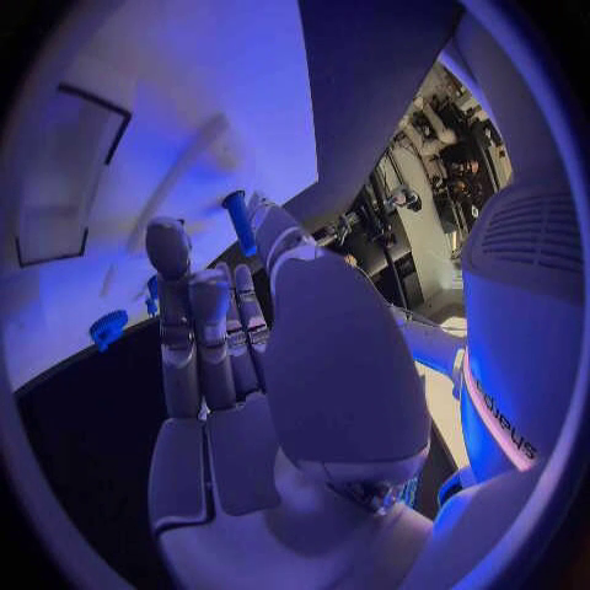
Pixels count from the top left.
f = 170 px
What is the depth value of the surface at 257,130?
~0.084m.
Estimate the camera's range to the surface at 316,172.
~0.186m.
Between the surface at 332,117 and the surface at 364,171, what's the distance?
~0.218m.
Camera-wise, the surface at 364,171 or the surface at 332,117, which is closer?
The surface at 332,117.
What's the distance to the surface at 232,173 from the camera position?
~0.104m.
